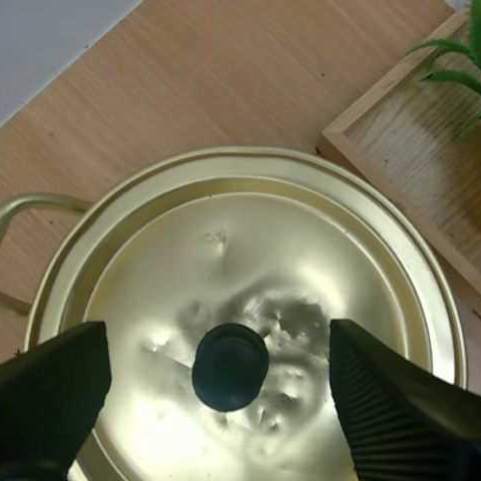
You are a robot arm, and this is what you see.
**Quick check: width of the black knob?**
2.4 centimetres

**Straight-line distance, the lid at x=269, y=241 to the black knob at x=230, y=358?**
5.3 centimetres

**At what distance from the camera does the lid at x=269, y=241 appear?**
15.9 centimetres

